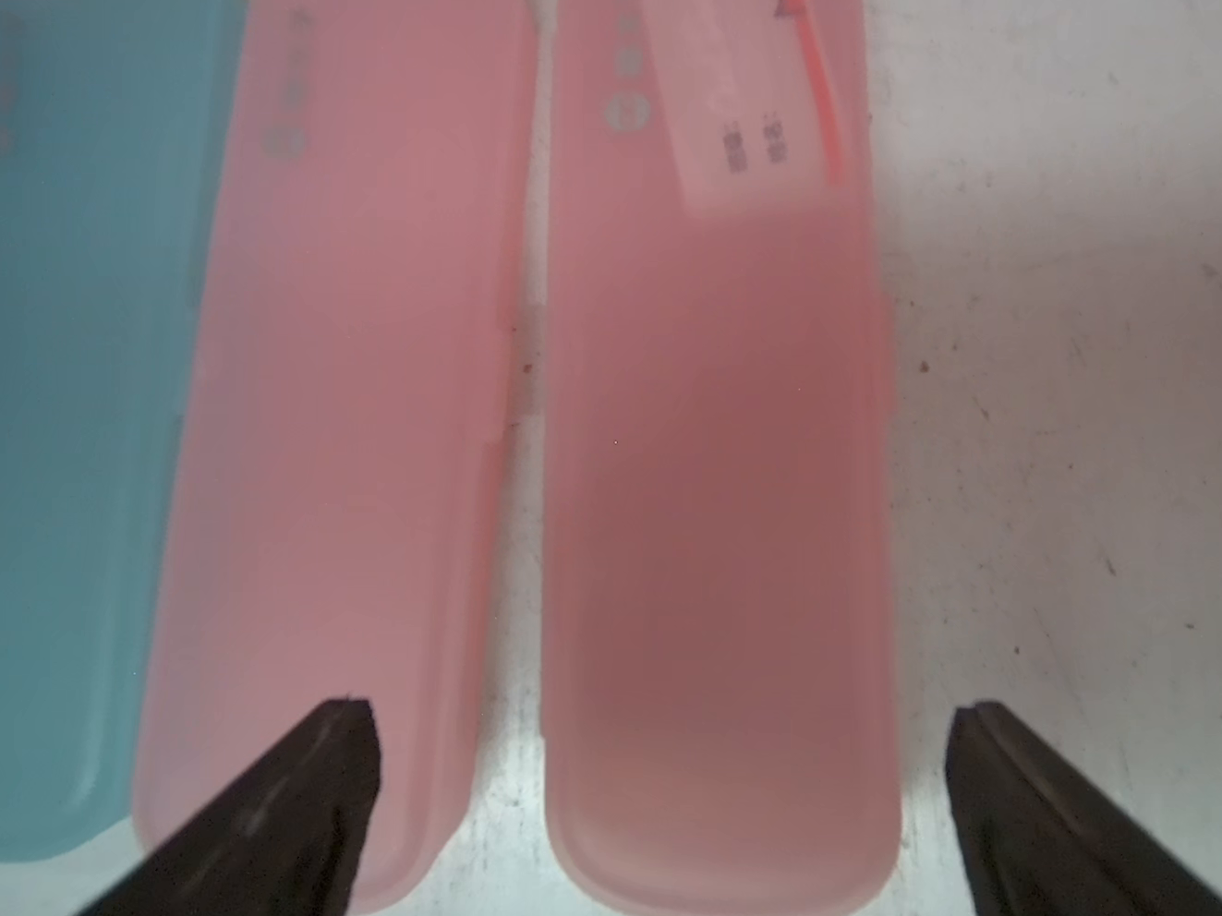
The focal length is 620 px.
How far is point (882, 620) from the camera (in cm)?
13.7
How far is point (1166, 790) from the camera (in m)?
0.13
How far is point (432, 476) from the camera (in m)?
0.15
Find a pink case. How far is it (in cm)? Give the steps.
Position in the image: (342, 458)
Edge pixels: (191, 395), (502, 437)
Size in the image = √((502 - 191)² + (437 - 395)²) = 314 px
Physical size ≈ 8.0 cm
Distance from the camera = focal length × physical size / size in the image = 620 × 8.0 / 314 = 15.8 cm
